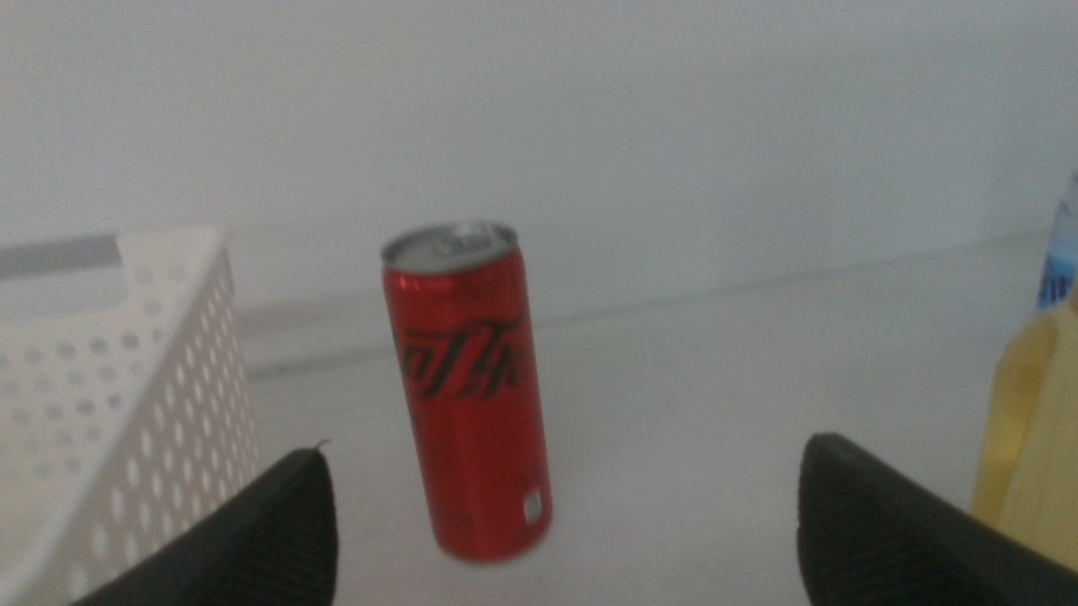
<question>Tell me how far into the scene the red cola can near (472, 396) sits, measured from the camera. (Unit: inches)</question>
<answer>about 11.8 in</answer>
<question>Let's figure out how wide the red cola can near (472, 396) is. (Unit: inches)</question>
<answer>about 2.2 in</answer>
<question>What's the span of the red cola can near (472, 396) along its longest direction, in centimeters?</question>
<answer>about 15.3 cm</answer>
